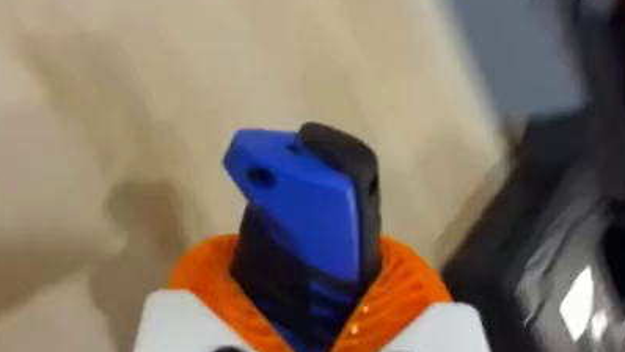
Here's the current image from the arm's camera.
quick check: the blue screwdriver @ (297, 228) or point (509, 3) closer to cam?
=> The blue screwdriver @ (297, 228)
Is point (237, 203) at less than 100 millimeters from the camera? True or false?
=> False
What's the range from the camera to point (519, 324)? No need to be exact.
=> 403 millimeters
